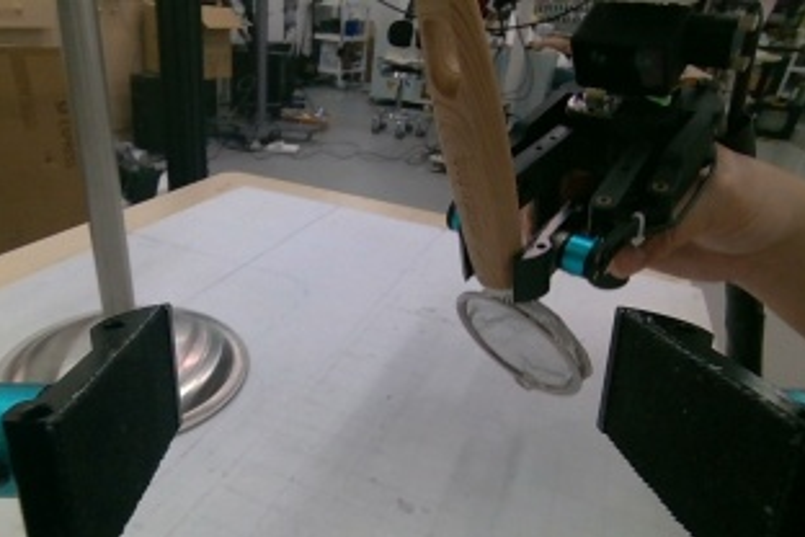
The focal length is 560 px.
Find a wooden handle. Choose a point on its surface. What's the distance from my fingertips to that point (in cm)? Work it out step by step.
Where the fingertips would meet: pixel (383, 346), depth ≈ 11.4 cm
Wooden handle: pixel (465, 96), depth ≈ 17.0 cm
Forward = object depth − fingertip depth = 17.0 − 11.4 = 5.6 cm
Right of the fingertips ≈ 3.0 cm
Down from the fingertips ≈ -7.2 cm
Total distance = √(forward² + right² + down²) = √(5.6² + 3.0² + (-7.2)²) = 9.6 cm
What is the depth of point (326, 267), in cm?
49.9
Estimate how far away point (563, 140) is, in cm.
25.4
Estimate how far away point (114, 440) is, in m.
0.078
